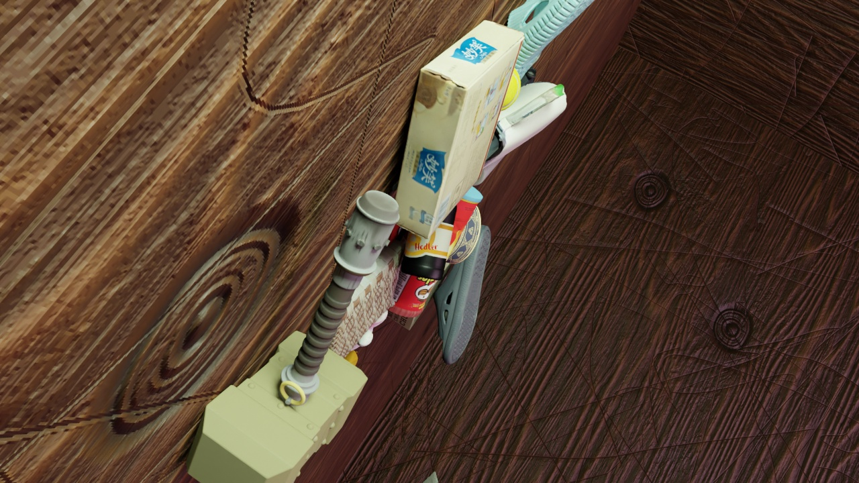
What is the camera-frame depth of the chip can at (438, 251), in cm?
93.7
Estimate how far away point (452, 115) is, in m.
0.672
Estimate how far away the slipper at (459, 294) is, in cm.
114.2
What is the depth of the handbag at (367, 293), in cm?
82.6
